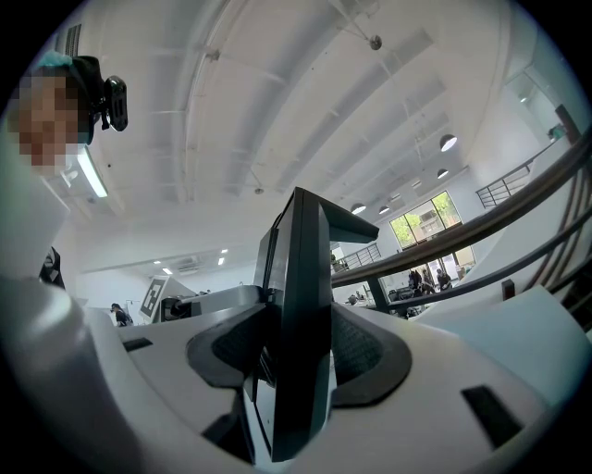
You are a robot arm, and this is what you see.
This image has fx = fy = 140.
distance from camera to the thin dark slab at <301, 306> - 0.3 ft.
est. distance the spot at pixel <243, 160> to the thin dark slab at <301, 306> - 11.4 ft.
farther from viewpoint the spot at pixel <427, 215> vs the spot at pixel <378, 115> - The spot at pixel <427, 215>.
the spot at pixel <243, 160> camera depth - 9.3 ft.
